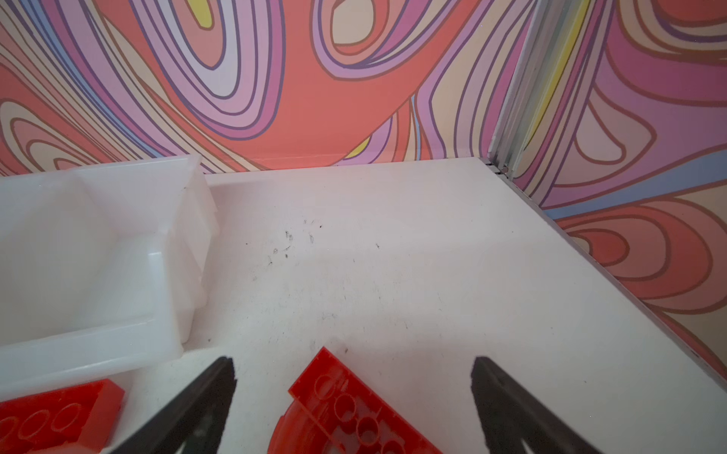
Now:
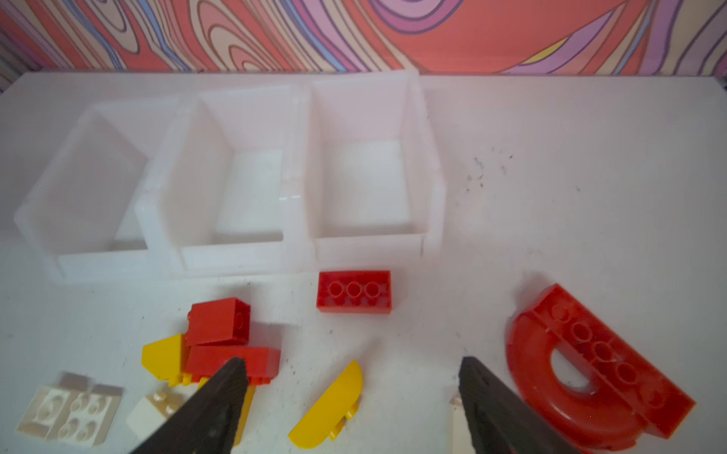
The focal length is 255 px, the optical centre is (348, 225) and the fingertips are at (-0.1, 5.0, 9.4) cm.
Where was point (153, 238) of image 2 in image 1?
out of view
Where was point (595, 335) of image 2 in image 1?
[361, 407]
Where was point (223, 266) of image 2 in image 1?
out of view
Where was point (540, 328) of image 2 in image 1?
[302, 417]
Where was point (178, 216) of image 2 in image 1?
out of view
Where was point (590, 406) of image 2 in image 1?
out of view
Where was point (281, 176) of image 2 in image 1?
out of view
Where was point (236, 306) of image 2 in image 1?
out of view
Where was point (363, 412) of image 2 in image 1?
out of view
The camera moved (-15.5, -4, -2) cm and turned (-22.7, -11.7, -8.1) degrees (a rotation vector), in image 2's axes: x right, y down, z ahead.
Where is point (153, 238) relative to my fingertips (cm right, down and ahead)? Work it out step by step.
Match in image 1: out of view, so can't triangulate
Depth by eye ≈ 21.9 cm
Right of the camera = (x - centre x) · depth / focal length = (153 - 348) · 21.9 / 255 = -16.7 cm
Down from the camera = (y - centre y) · depth / focal length = (238 - 225) · 21.9 / 255 = 1.1 cm
From the fingertips = (right, down, depth) - fingertips = (-16.7, 1.1, 21.9) - (-0.1, 5.0, 9.4) = (-16.6, -3.9, 12.5) cm
Is that point where the fingertips would close? no
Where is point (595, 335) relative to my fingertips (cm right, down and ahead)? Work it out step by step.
Match in image 1: (361, 407)
Lens distortion: small
Without the rotation = (361, 407) rotated by (22.7, 11.7, 8.1) degrees = (392, 288)
Parallax in x = 392 - 595 = -203 px
Pixels from centre = 392 - 348 = 44 px
Depth = (focal length · move right - pixels from centre · move ahead) / parallax = (255 · (-15.5) - 44 · (-2)) / (-203) = (-3952.5 - (-88)) / (-203) = -3864.5 / (-203) = 19.0 cm
Right of the camera ≈ 18.5 cm
Down from the camera ≈ 7.6 cm
From the fingertips = (right, down, depth) - fingertips = (18.5, 7.6, 19.0) - (-0.1, 5.0, 9.4) = (18.6, 2.6, 9.6) cm
Is that point where the fingertips would close? no
